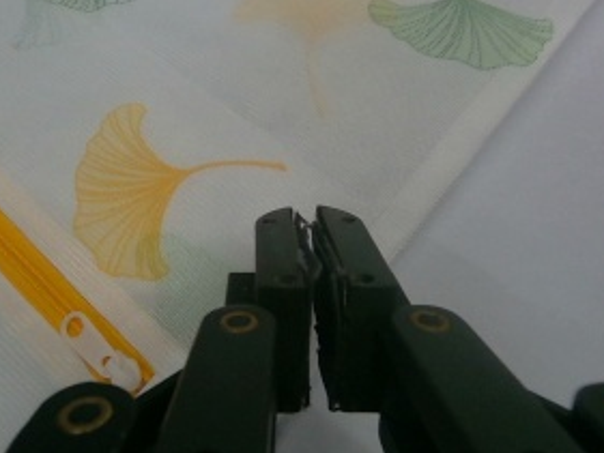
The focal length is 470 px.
Question: The point at (248, 368) — depth, in inches? Reply in plain English.
Answer: The point at (248, 368) sits 2.5 inches from the camera.

Question: please estimate depth for the point at (235, 82)
[inches] Reply in plain English.
Answer: Looking through the camera, the point at (235, 82) is about 5.8 inches away.

Question: How far apart, point to point, are the point at (235, 82) and the point at (426, 44), in inches? Reply in plain English.
Answer: As the crow flies, the point at (235, 82) to the point at (426, 44) is 2.6 inches.

Question: Estimate how far from the lens the point at (312, 436) is. [inches] Reply in plain English.
Answer: The point at (312, 436) appears at a camera distance of 4.6 inches.

Question: Where along the depth axis is the point at (426, 44), counting from the camera, in inches? Reply in plain English.
Answer: The distance between the lens and the point at (426, 44) is 6.2 inches.

